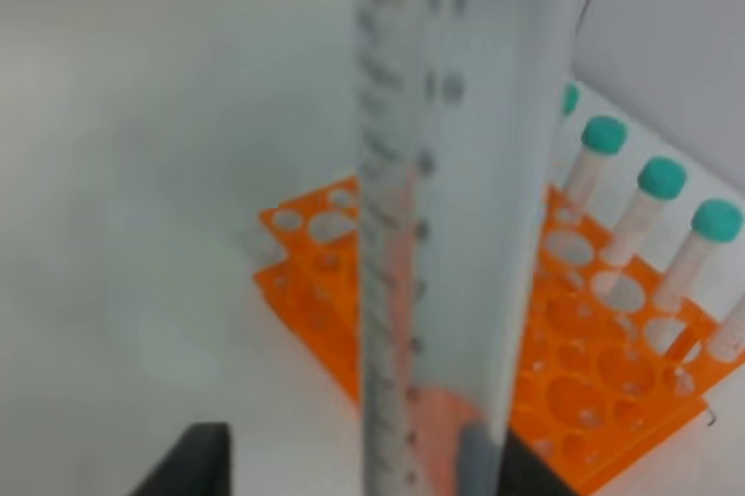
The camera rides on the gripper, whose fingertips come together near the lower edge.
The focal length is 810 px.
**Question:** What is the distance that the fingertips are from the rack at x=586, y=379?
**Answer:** 0.317 m

